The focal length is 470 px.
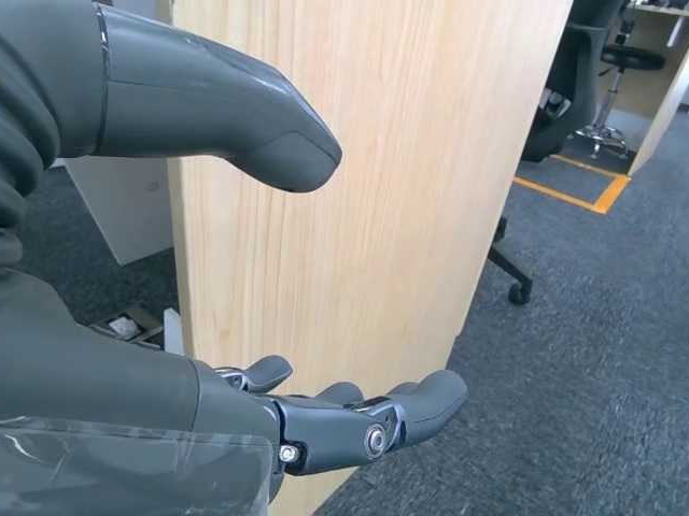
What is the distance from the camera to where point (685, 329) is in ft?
4.411

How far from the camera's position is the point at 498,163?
26.54 inches

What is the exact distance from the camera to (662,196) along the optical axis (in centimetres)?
229.8

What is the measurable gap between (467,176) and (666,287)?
1311mm

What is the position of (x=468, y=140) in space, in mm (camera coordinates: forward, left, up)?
(562, -150, 142)

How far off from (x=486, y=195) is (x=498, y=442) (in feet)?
1.691

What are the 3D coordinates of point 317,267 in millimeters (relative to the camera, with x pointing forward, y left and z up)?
(426, 25, -9)

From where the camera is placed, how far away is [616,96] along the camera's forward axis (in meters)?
2.826

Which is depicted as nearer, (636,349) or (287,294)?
(287,294)

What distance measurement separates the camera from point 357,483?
786mm

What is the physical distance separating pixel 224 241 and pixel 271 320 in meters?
0.111

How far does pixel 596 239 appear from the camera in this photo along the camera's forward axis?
1.767 metres

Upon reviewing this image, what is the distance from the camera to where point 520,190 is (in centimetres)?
205.6

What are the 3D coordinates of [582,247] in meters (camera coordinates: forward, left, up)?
(1.692, -0.869, 0.037)

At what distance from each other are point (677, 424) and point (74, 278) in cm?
143.4

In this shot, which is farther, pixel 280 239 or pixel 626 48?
pixel 626 48

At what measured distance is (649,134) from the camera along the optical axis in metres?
2.586

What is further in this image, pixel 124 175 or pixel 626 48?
pixel 626 48

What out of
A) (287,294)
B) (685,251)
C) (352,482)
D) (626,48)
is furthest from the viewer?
(626,48)

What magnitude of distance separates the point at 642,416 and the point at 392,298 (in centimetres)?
80.1

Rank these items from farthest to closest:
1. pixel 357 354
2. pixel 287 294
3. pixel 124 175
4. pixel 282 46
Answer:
1. pixel 124 175
2. pixel 357 354
3. pixel 287 294
4. pixel 282 46

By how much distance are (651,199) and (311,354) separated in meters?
2.339

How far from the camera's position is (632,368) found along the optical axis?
1.160 m
